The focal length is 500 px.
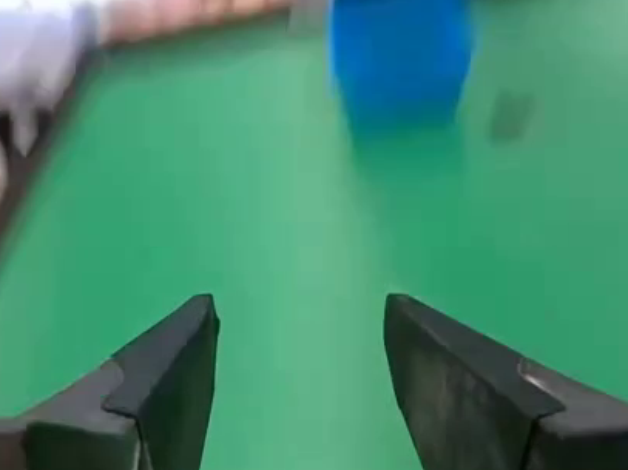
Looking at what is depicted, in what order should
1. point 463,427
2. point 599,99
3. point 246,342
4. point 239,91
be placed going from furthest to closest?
point 239,91, point 599,99, point 246,342, point 463,427

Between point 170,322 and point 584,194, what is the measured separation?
1.062 ft

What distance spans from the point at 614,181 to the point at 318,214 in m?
0.192

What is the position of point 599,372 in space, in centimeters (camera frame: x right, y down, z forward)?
(14.3, 7.0, 27.1)

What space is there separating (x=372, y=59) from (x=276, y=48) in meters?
0.157

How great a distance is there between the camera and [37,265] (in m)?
0.389

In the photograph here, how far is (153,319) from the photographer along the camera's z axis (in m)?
0.337

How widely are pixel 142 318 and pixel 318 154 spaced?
0.617 ft

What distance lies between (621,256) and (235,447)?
0.810 ft

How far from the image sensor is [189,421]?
0.080 m

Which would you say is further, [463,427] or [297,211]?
[297,211]

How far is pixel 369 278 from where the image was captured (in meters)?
0.330

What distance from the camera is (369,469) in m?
0.257

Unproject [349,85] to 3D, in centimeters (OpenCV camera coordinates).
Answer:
(2.8, -12.3, 41.8)

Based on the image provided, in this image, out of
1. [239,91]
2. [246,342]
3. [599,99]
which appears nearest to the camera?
[246,342]

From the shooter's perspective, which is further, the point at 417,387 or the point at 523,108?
the point at 523,108

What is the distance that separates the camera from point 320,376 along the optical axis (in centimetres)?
29.3

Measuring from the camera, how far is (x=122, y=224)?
40.0 cm

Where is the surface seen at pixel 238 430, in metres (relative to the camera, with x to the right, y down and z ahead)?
(-0.044, 0.111, 0.280)

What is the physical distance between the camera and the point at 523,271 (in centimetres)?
31.5

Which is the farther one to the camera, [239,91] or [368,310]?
[239,91]

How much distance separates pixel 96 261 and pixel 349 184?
0.682 ft

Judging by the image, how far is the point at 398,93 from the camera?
0.416 metres
